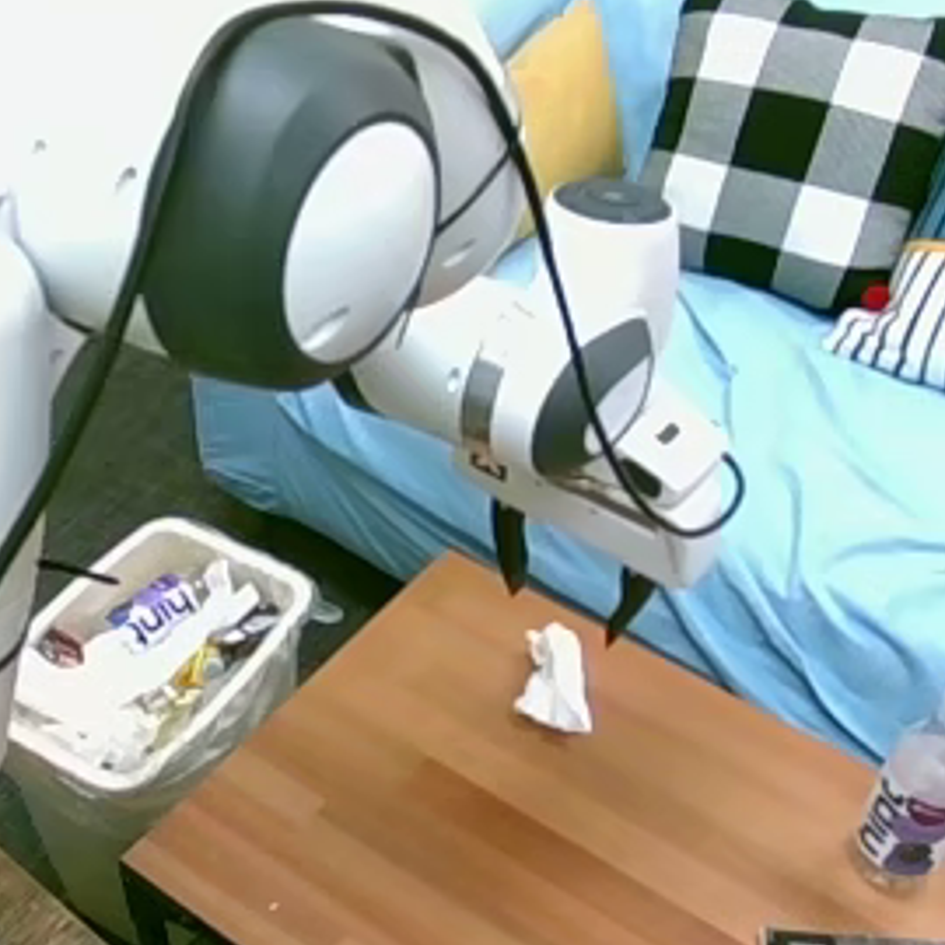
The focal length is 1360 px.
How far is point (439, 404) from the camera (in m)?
0.779
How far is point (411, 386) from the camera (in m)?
0.784
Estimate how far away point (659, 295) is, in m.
0.793
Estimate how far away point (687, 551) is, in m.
0.880
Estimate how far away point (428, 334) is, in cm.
77.2
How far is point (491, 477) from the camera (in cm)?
97.6
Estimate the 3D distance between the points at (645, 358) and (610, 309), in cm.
3.5
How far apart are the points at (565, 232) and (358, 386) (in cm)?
14.6
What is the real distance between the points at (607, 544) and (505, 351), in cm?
22.6
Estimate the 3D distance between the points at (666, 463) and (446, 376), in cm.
17.1
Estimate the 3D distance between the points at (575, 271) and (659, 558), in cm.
22.7
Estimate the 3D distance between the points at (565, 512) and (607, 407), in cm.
18.7
